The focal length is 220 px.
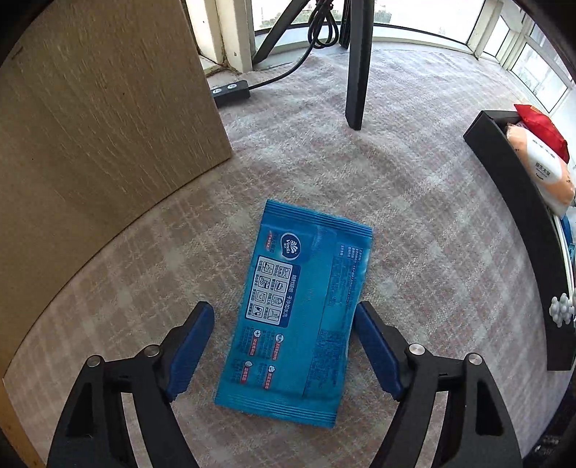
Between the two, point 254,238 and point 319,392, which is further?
point 254,238

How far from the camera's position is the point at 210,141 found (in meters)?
0.131

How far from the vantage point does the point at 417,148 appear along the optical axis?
0.161m

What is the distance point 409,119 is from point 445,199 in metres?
0.091

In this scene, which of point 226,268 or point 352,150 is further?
point 352,150

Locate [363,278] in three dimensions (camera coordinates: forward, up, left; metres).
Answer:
(0.120, -0.025, -0.043)

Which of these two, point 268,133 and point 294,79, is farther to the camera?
point 294,79

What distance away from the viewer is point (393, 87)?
0.195 metres

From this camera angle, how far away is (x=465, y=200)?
145mm

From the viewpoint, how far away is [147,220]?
0.134 meters

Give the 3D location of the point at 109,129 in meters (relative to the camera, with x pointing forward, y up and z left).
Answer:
(0.080, 0.057, 0.094)

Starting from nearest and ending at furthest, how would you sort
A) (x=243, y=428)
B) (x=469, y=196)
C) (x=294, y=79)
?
(x=243, y=428)
(x=469, y=196)
(x=294, y=79)

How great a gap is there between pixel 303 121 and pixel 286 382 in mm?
183

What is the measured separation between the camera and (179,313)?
4.50 inches

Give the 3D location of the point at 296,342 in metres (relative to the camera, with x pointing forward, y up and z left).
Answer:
(0.107, -0.056, -0.005)

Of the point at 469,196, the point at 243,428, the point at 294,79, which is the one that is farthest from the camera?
the point at 294,79

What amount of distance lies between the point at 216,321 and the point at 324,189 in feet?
0.345

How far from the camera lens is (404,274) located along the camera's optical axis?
12.4cm

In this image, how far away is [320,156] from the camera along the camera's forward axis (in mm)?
152

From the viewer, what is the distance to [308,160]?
15.1 centimetres

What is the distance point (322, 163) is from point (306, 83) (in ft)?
0.356

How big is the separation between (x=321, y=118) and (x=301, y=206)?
0.283ft

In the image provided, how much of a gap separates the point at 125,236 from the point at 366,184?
17.5 centimetres
